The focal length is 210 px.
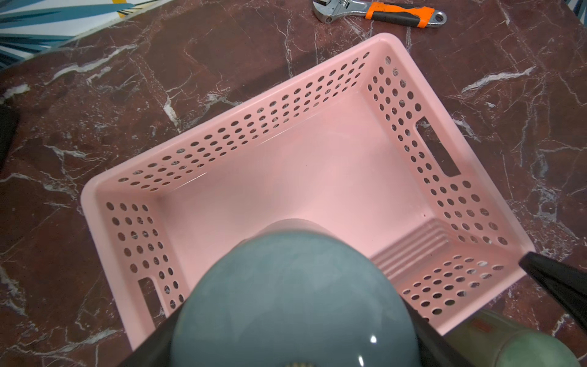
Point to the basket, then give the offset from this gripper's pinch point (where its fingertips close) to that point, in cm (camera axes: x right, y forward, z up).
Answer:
(286,105), offset (-0.8, 14.1, 13.4)

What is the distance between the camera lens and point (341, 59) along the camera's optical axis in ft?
0.698

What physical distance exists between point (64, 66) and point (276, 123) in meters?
0.317

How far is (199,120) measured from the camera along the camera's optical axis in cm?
28.2

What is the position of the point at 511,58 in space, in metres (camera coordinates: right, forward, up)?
(0.340, 0.319, 0.181)

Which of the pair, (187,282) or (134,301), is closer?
(134,301)

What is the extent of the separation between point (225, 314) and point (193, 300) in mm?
13

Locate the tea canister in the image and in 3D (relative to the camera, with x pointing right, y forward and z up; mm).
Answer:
(295, 301), at (1, 60, -33)

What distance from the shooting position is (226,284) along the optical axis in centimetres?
6.3

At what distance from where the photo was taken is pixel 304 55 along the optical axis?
1.002ft

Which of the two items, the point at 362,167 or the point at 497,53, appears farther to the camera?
the point at 497,53

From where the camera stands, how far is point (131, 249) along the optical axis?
19.3 cm

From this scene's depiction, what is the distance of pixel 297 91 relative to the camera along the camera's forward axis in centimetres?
22.3

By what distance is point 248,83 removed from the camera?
11.61 inches

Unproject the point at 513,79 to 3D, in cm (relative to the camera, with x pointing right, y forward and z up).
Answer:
(33.6, 31.3, 14.7)

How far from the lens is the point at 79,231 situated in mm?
254

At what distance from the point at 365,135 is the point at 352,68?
0.273ft

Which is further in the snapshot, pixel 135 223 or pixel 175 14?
pixel 175 14

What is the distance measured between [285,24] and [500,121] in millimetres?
346
